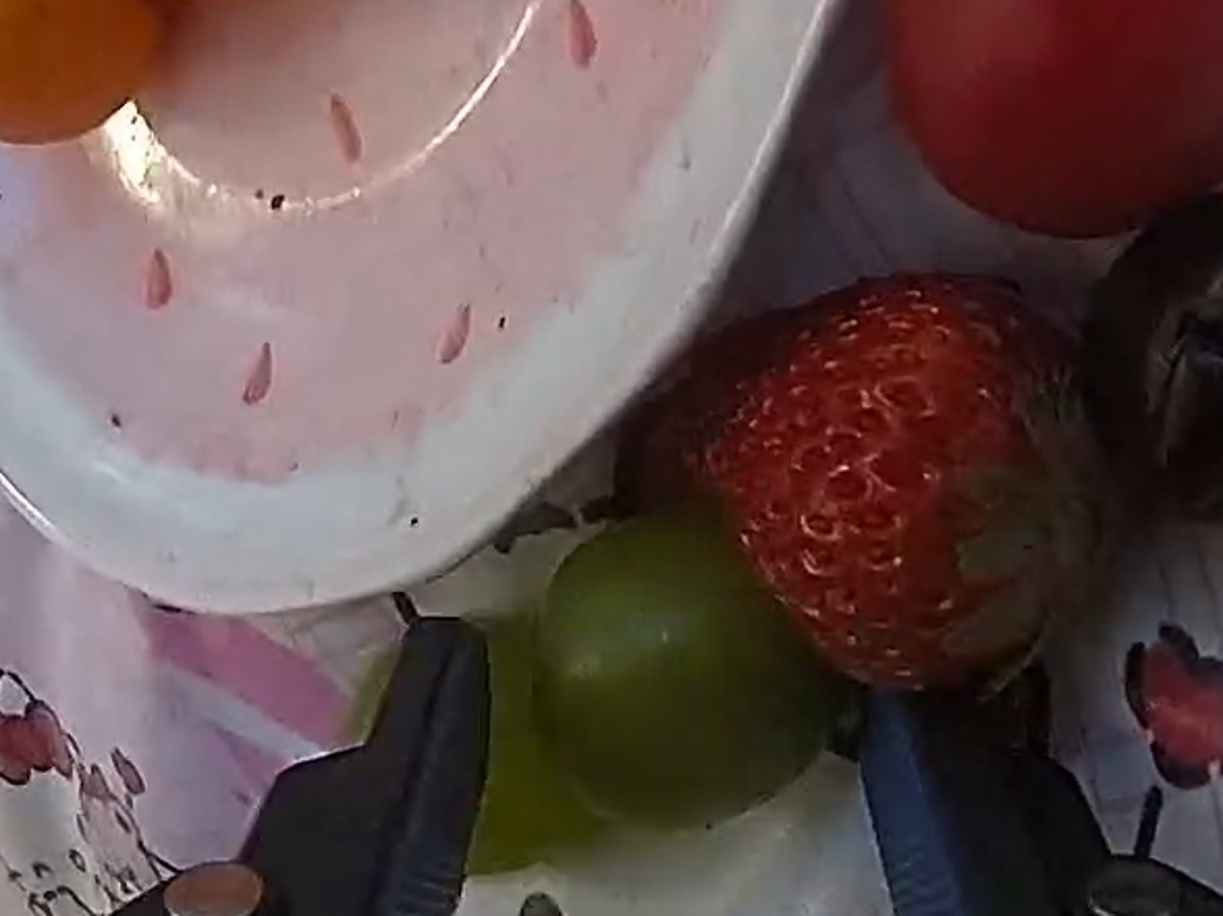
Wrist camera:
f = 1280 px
What width must the gripper clear to close on the strawberry at x=904, y=470?
A. 1 inch
B. 2 inches
C. 3 inches
D. 4 inches
A. 1 inch
Find the distance between the plate at x=268, y=339 and the strawberry at x=904, y=470.
A. 4 inches
B. 2 inches
A. 4 inches
How far back from the lens is the strawberry at x=904, y=470?
A. 4 inches
B. 2 inches
C. 3 inches
D. 1 inch
A. 4 inches
If I'm looking through this camera, how far away is the plate?
A. 4 inches
B. 1 inch
C. 6 inches
D. 2 inches
C. 6 inches
